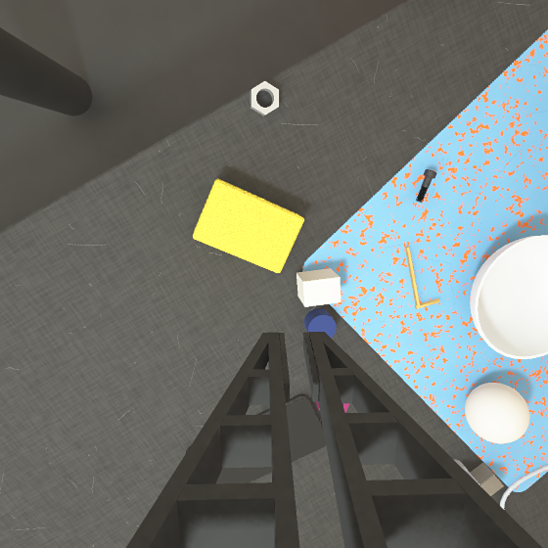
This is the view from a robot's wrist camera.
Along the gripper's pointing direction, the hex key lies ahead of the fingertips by thirty-three centimetres.
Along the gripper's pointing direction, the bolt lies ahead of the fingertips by thirty-three centimetres.
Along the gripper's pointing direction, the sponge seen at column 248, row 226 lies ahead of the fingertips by twenty-nine centimetres.
